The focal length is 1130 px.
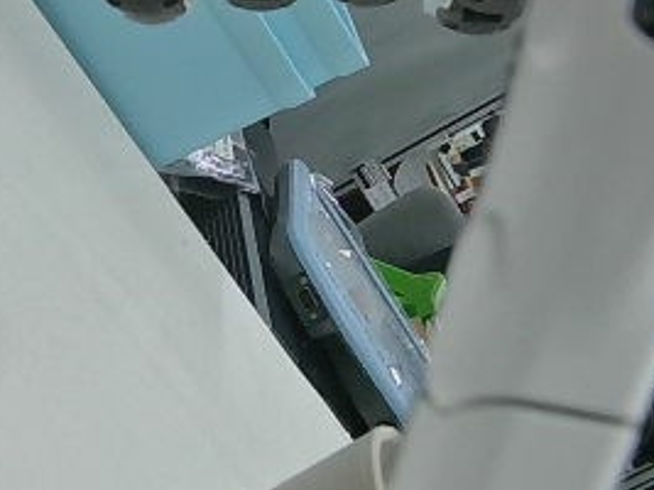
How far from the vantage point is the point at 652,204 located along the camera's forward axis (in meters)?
0.078

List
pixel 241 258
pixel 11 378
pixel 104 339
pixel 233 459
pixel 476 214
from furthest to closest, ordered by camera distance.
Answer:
pixel 241 258 → pixel 233 459 → pixel 104 339 → pixel 11 378 → pixel 476 214

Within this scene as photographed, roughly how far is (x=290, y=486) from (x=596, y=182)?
16.5 centimetres

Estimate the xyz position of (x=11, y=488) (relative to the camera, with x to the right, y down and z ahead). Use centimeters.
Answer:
(-8.5, 6.5, 30.1)

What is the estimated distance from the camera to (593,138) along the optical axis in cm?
7.7

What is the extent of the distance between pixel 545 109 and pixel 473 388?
22 mm

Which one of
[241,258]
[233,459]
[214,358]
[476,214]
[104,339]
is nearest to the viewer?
[476,214]

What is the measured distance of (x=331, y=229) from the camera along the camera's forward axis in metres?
0.894

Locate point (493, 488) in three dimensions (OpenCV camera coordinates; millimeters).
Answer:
(13, 19, 88)

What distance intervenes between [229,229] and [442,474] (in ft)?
2.322

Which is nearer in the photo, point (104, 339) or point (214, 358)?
point (104, 339)

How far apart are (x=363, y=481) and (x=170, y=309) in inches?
11.06

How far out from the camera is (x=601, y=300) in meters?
0.081

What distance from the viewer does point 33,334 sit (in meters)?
0.357

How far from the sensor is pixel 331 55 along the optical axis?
55.2cm

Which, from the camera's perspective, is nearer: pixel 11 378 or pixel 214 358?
pixel 11 378

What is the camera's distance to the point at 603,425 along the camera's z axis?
85 millimetres

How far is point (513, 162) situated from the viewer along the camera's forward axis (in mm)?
82

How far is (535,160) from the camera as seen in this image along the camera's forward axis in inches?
3.15

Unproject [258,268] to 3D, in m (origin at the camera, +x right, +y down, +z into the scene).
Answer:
(-0.046, 0.015, 0.749)
